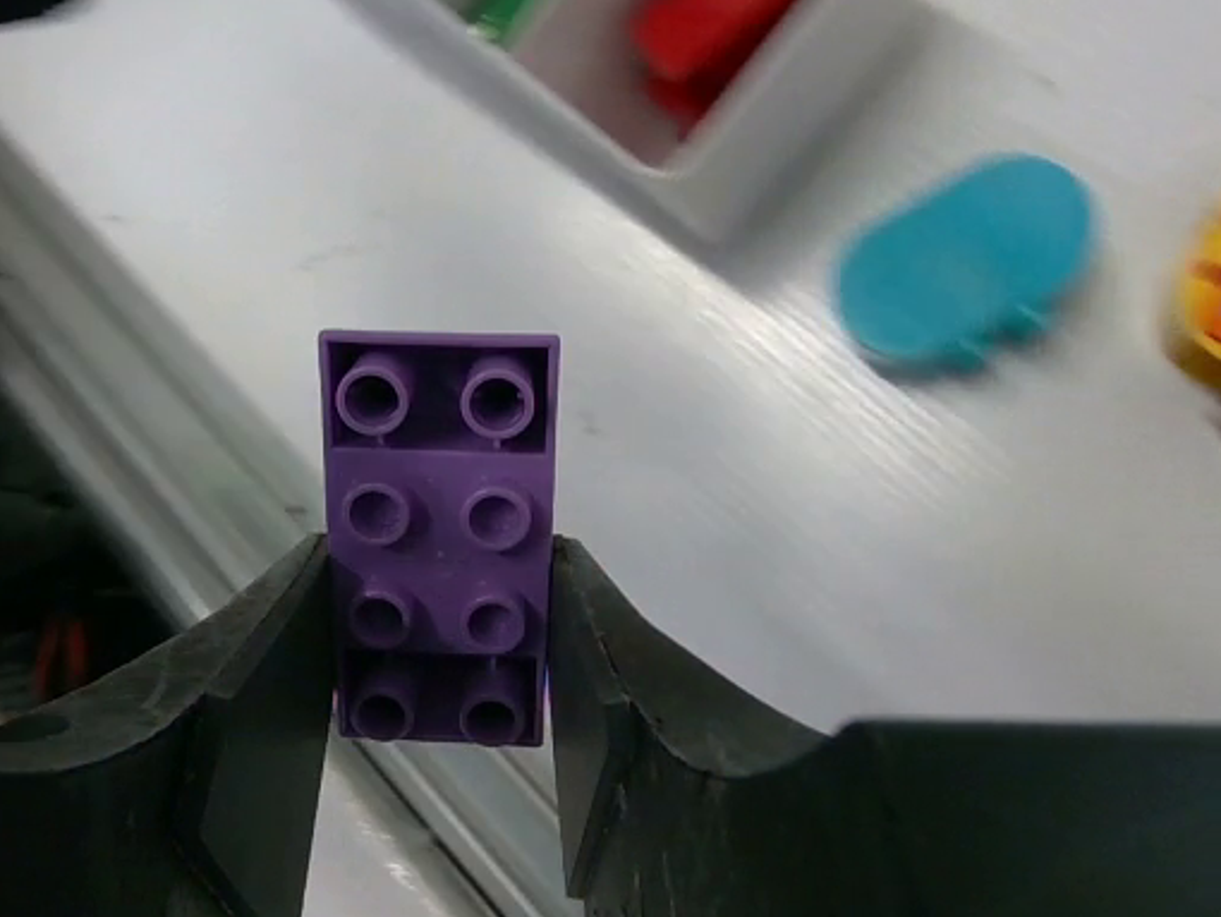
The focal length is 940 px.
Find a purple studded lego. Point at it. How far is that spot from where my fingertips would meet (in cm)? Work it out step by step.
Where the fingertips would meet: at (440, 559), depth ≈ 14.9 cm
Purple studded lego: at (439, 420), depth ≈ 12.7 cm
Ahead = object depth - fingertip depth = 12.7 - 14.9 = -2.2 cm
Right of the fingertips ≈ 0.1 cm
Down from the fingertips ≈ -2.2 cm
Distance = √(ahead² + right² + down²) = √((-2.2)² + 0.1² + (-2.2)²) = 3.1 cm
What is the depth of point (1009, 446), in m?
0.254
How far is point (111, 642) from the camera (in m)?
0.386
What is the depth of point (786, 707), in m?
0.274
